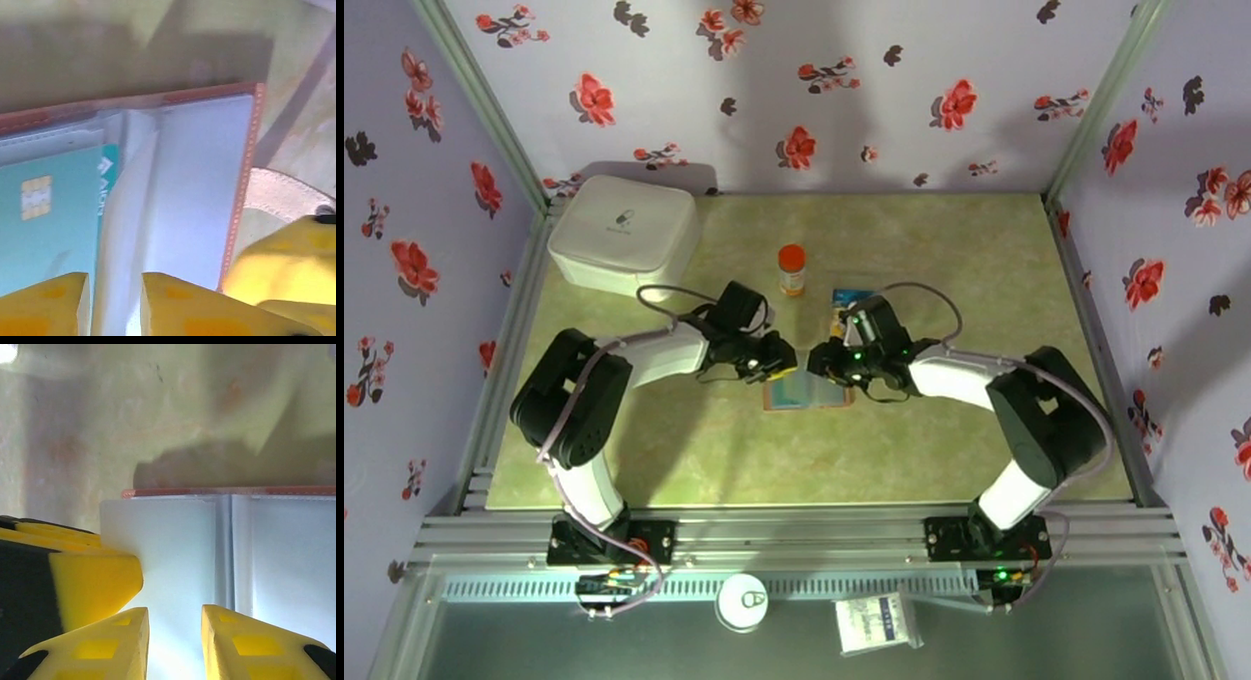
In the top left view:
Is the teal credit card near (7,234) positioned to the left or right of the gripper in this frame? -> Left.
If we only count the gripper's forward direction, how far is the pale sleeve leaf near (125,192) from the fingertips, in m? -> 0.036m.
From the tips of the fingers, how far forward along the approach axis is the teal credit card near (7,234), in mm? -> 8mm.
